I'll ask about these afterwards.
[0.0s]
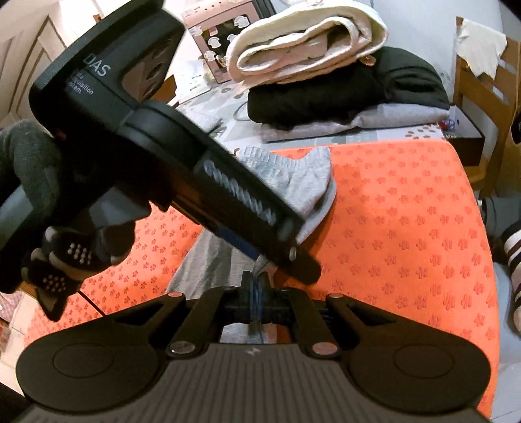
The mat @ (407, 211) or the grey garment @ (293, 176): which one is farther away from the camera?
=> grey garment
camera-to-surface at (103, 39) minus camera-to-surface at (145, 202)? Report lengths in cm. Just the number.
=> -5.5
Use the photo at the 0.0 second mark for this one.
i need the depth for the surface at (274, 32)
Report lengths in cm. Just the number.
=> 24.1
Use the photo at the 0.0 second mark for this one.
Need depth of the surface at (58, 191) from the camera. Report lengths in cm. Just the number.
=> 8.9
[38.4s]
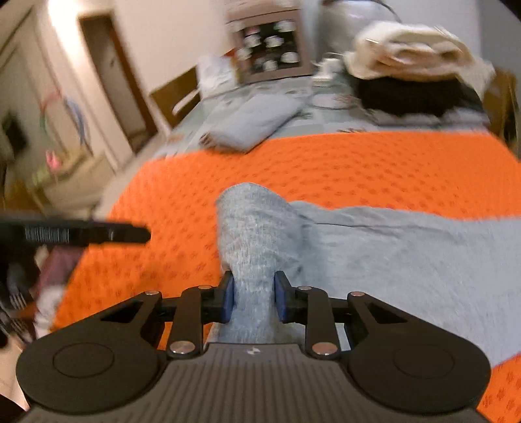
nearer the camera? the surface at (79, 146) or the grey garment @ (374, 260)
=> grey garment @ (374, 260)
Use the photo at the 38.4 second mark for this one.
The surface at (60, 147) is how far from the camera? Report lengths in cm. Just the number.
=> 234.7
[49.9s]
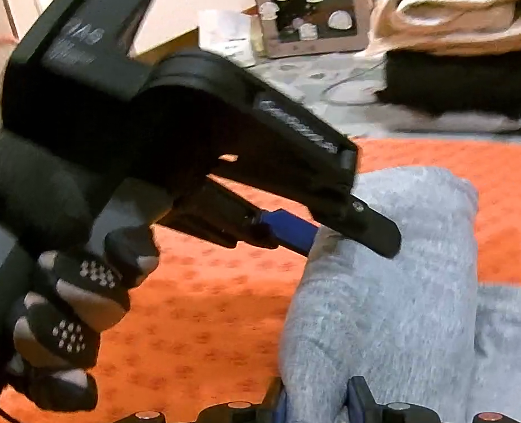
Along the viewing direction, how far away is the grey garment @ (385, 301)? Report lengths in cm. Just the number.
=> 16.1
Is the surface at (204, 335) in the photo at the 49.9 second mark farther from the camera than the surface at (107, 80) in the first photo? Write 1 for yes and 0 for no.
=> 1
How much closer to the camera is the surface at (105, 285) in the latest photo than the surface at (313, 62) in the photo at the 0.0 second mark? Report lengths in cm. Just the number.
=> 12.1
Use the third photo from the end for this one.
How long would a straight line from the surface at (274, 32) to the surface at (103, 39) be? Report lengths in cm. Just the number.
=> 25.1
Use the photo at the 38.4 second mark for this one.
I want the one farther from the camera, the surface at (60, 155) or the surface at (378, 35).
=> surface at (60, 155)
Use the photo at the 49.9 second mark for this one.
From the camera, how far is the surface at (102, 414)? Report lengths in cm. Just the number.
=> 23.2
